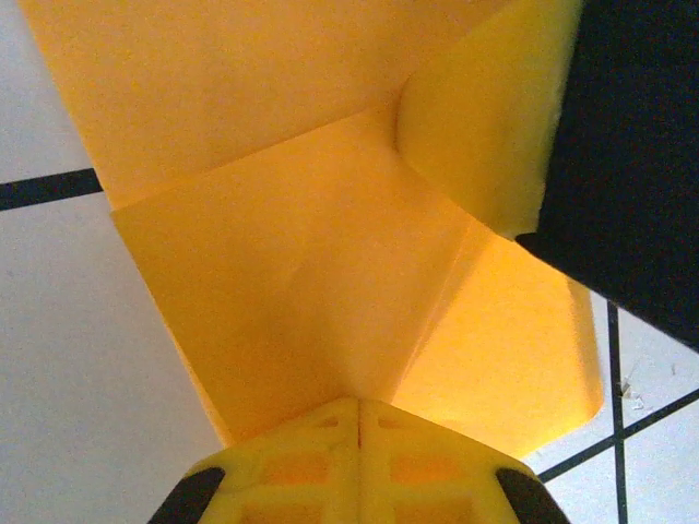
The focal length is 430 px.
Q1. quick q: the spot at column 130, row 71 under 0.1 meters from the cam?
A1. Yes.

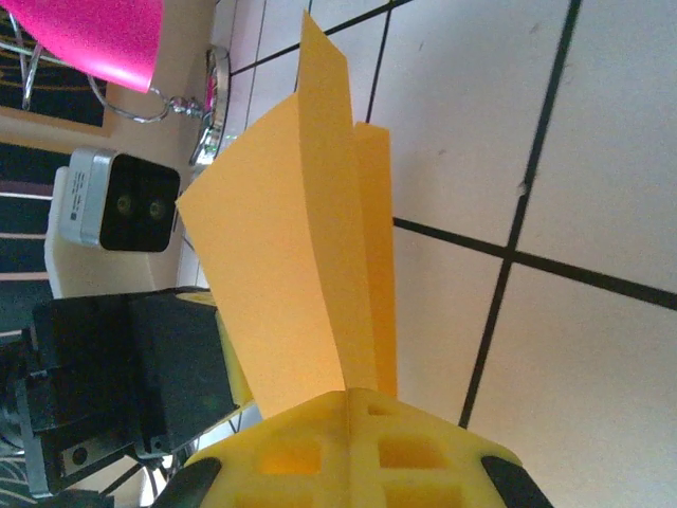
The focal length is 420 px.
Q2. quick q: the spot at column 28, row 100 under 1 meter from the cam?
A2. Yes.

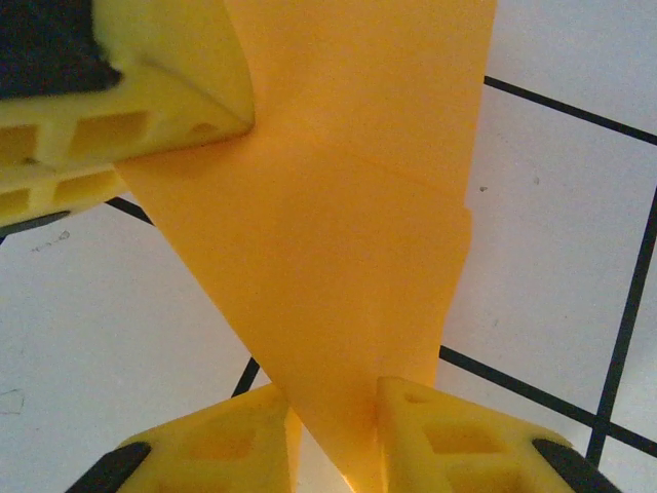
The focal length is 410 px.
Q3. quick q: the spot at column 588, row 370 under 0.092 meters from the cam?
A3. No.

